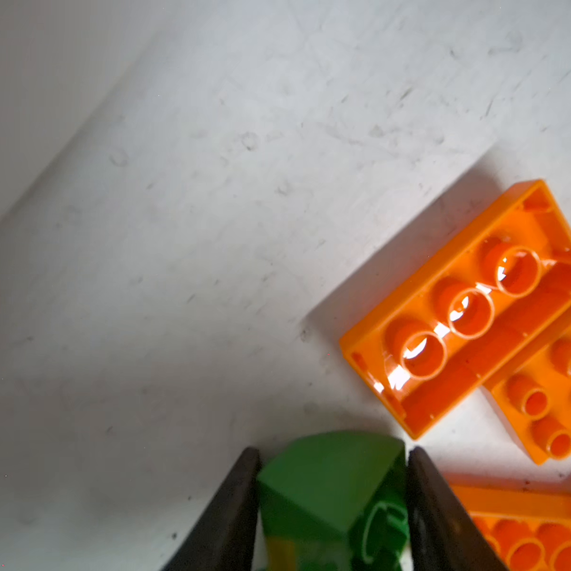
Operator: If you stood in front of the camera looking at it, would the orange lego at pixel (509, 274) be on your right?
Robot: no
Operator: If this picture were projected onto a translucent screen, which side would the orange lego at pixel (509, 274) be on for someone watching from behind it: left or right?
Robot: left
